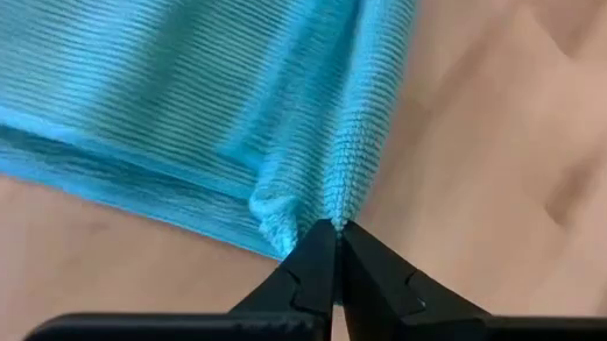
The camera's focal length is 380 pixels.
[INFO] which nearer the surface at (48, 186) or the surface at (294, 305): The surface at (294, 305)
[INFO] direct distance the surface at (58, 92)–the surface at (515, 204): 18.2 cm
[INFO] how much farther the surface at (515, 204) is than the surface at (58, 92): 6.6 cm
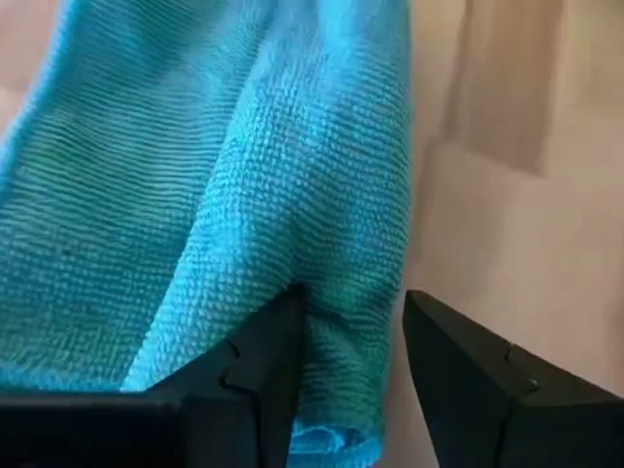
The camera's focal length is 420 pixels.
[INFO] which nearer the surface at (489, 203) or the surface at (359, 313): The surface at (359, 313)
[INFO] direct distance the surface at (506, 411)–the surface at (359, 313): 4.6 cm
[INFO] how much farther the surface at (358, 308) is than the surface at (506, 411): 4.3 cm
